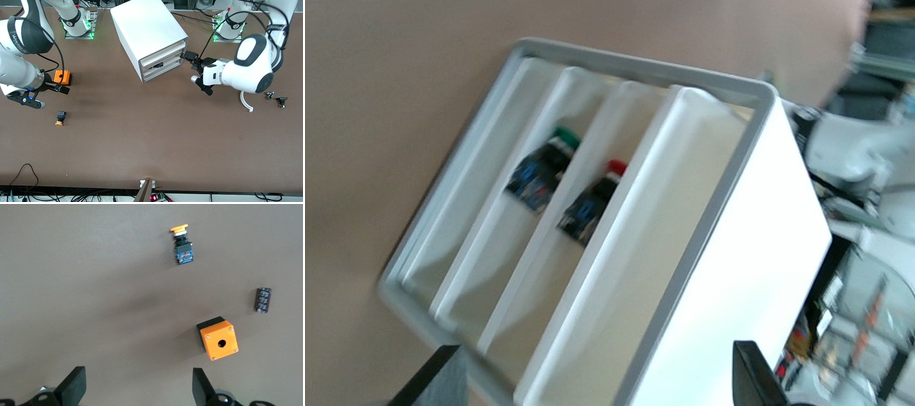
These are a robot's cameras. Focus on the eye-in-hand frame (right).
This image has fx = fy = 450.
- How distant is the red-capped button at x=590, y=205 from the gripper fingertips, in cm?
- 21.7 centimeters.
